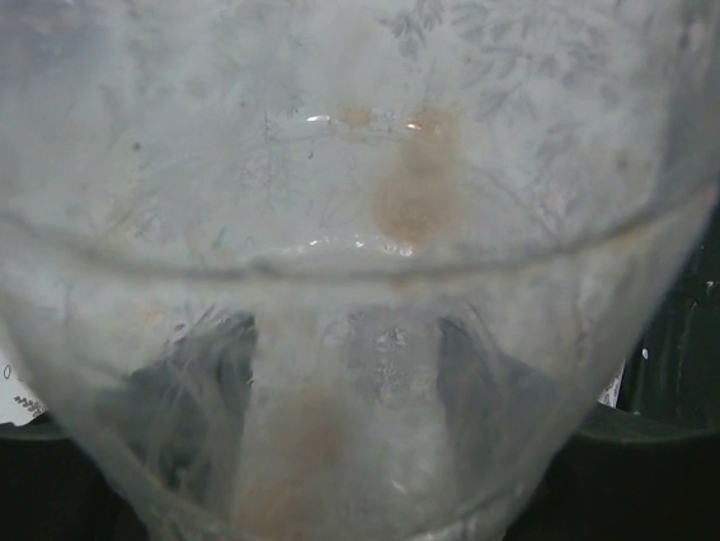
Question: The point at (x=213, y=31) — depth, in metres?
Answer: Approximately 0.241 m

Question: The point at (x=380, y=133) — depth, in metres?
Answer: Approximately 0.235 m

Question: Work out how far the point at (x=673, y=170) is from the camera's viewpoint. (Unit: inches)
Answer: Approximately 10.0 in

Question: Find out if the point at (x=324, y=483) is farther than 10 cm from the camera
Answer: Yes

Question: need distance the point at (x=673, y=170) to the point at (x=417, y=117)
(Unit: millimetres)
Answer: Approximately 135 mm

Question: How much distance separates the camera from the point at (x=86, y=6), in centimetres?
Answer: Approximately 23.6 cm

